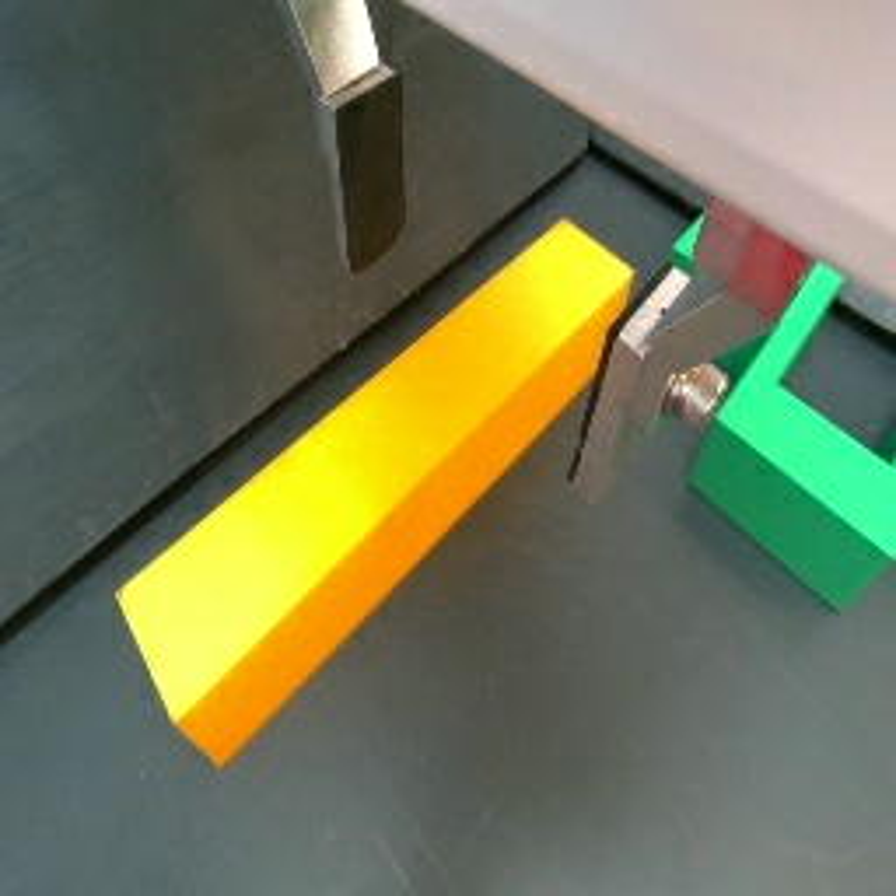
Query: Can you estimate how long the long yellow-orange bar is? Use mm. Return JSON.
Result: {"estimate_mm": 195}
